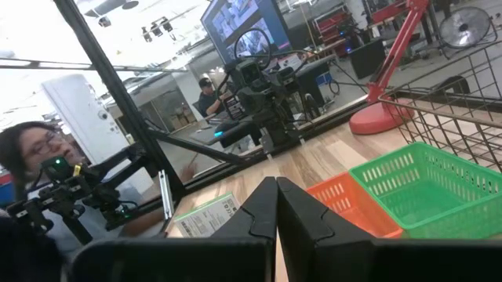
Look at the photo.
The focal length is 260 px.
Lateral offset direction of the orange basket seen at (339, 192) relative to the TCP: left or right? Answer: right
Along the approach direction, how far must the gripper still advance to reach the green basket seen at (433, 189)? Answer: 8 in
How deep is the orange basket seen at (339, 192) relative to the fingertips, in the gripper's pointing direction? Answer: 9 in
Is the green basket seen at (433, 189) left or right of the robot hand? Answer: right
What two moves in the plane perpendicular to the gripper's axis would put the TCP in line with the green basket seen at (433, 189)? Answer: right 9 in, down 5 in
